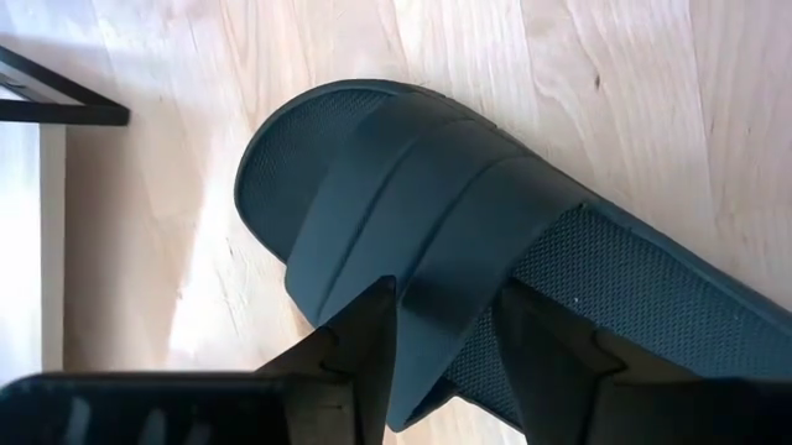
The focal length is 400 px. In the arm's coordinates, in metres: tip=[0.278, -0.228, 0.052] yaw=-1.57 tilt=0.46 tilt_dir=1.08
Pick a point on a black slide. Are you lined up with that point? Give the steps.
Black slide: at (389, 187)
Spot straight below the gripper: (436, 296)
Offset right in the picture ≈ -0.016 m
Offset up in the picture ≈ 0.030 m
Picture right, in the arm's axes = (cos(yaw), sin(yaw)) = (cos(-1.57), sin(-1.57)) = (0.001, -1.000)
Picture up, in the arm's axes = (-sin(yaw), cos(yaw)) = (1.000, 0.001)
Move = offset right · picture right + offset up · picture up = -0.016 · (0.001, -1.000) + 0.030 · (1.000, 0.001) = (0.030, 0.016) m
Goal = tip + move = (0.278, -0.228) + (0.030, 0.016) = (0.308, -0.212) m
Distance to move = √(0.030² + 0.016²) = 0.034 m
Lined up (within 0.02 m)? 0.034 ≥ 0.02, so no
